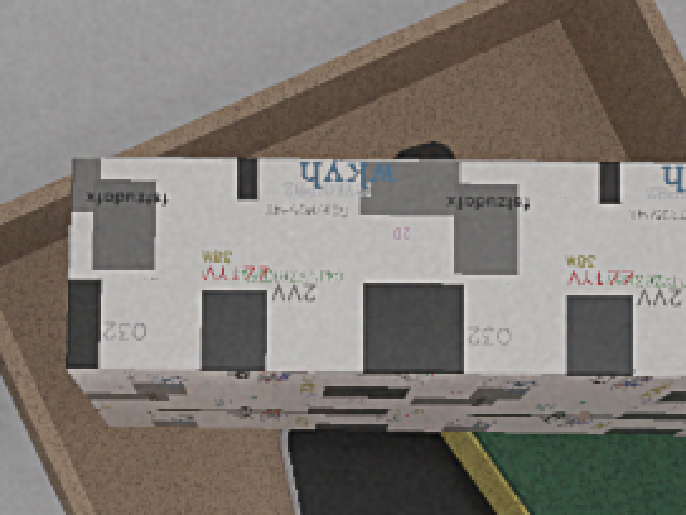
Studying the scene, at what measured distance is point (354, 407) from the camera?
62.0cm

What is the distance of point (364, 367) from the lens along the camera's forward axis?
0.538 meters

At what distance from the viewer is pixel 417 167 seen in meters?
0.549

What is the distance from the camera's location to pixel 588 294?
54.4cm

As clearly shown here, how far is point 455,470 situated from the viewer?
726 millimetres

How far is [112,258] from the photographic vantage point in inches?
21.30
